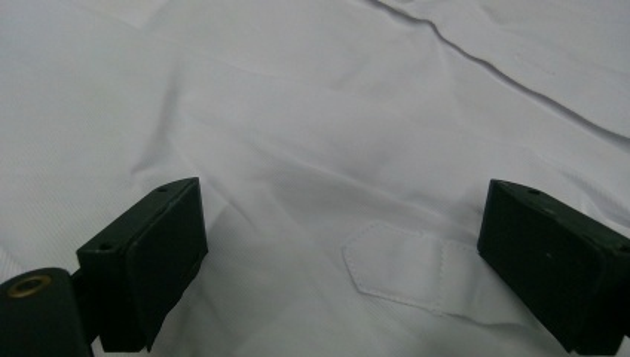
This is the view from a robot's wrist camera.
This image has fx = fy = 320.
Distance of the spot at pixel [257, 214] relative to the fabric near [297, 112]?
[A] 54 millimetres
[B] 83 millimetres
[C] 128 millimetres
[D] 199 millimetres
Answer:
[A]
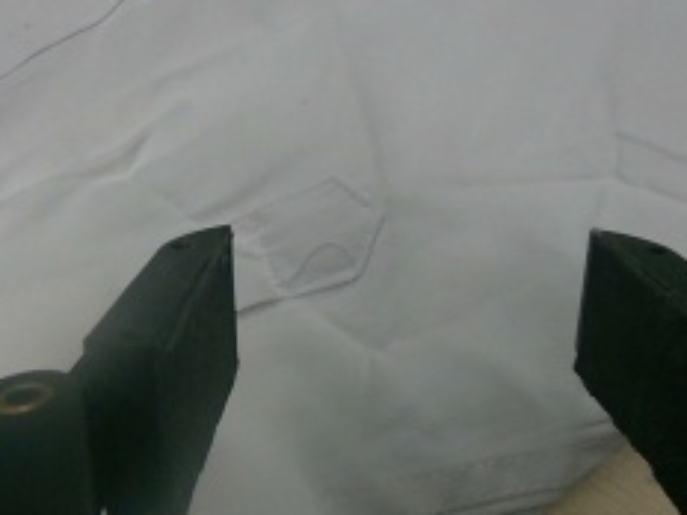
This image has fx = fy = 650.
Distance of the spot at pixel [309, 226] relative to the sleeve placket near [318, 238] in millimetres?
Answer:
4 millimetres.
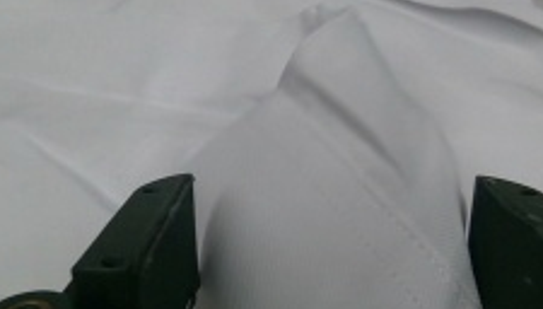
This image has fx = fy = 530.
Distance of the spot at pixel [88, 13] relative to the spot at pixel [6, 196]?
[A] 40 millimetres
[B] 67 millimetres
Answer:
[B]
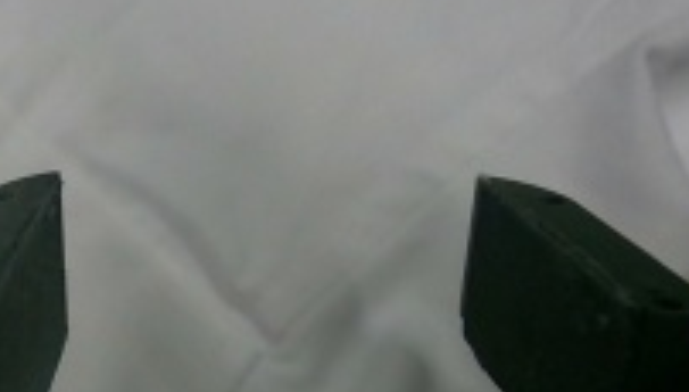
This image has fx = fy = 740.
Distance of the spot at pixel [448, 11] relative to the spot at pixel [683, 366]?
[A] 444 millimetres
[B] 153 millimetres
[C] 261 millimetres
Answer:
[B]
